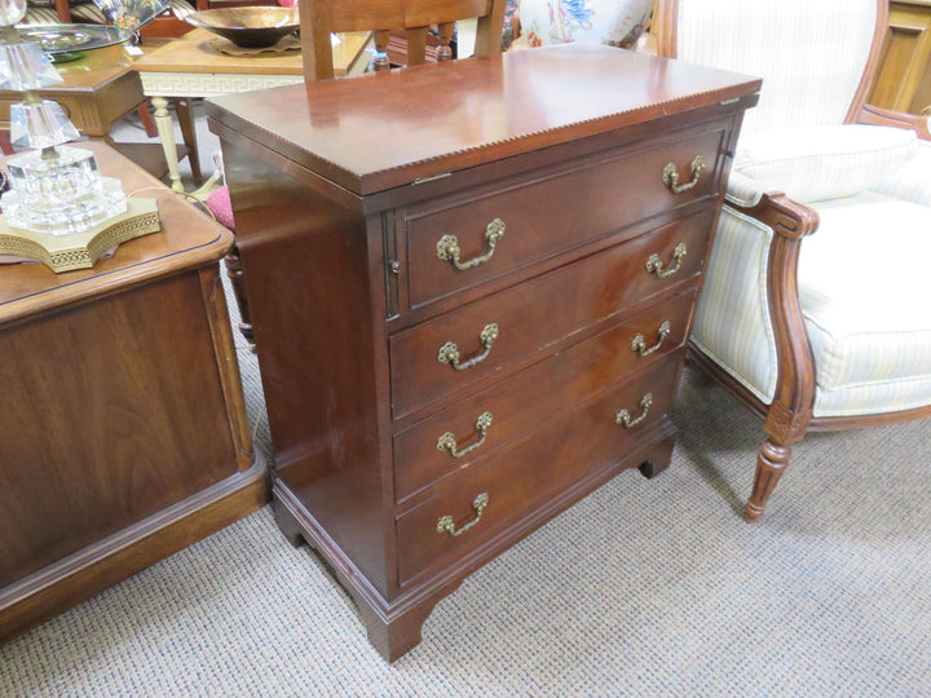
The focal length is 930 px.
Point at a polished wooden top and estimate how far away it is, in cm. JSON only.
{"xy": [471, 110], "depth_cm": 139.5}
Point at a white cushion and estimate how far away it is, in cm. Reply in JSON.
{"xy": [825, 159], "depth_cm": 187.4}
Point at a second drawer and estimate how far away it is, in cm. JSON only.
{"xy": [539, 313], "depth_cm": 151.2}
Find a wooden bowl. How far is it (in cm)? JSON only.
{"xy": [247, 25], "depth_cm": 292.7}
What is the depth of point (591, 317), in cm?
162.1
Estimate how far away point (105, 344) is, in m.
1.582
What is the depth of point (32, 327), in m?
1.489
